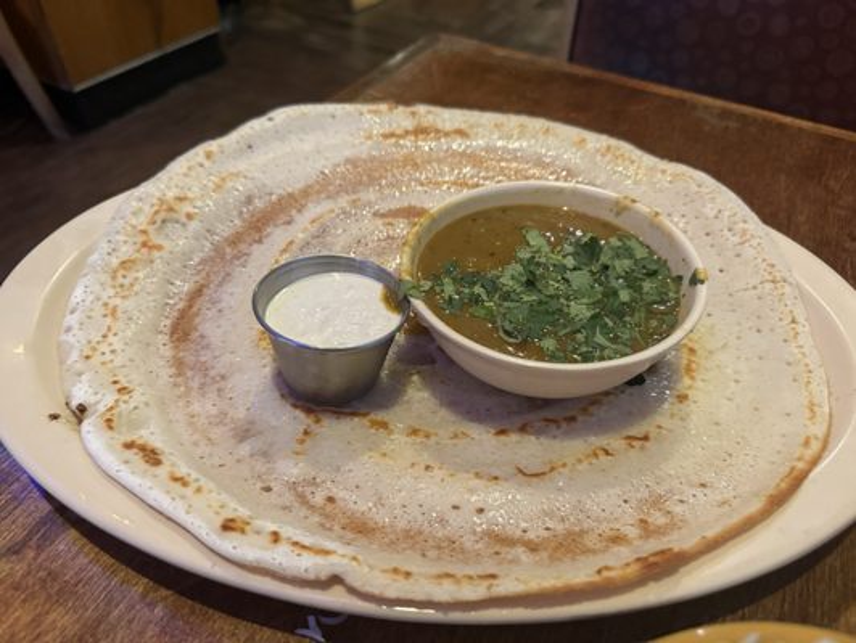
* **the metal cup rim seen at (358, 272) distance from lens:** 18 inches.
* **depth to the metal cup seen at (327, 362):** 17 inches.
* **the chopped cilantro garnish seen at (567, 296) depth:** 18 inches.
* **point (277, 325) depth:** 17 inches.
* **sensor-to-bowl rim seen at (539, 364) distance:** 16 inches.
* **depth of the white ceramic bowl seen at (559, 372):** 16 inches.
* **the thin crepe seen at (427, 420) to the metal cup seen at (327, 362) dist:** 2 inches.
